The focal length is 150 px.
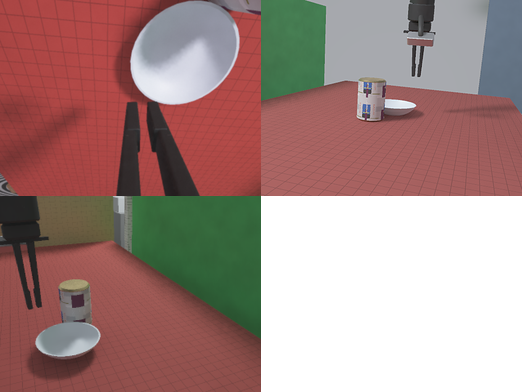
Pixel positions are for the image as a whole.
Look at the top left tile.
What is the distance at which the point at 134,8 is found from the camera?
0.182m

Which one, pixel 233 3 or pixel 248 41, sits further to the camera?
pixel 248 41

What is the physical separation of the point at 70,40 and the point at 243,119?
34.1cm

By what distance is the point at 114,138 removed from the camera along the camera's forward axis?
32.2 cm

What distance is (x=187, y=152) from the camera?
0.355 metres

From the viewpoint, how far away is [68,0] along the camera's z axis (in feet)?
0.576

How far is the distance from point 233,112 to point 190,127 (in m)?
0.082

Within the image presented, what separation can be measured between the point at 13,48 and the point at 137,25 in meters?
0.177

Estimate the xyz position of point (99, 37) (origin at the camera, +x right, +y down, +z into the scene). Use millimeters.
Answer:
(-42, -82, 200)

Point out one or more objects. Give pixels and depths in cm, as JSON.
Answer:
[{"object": "bowl", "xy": [184, 52], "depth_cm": 21.0}]

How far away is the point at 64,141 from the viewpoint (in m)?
0.324

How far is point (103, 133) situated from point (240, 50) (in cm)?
27.6

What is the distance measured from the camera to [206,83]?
222mm

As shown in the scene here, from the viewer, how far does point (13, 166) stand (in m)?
0.379

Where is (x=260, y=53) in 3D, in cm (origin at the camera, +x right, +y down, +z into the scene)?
(18.8, -6.4, 21.8)

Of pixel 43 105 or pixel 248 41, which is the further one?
pixel 43 105

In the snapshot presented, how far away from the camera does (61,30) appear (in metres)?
0.194
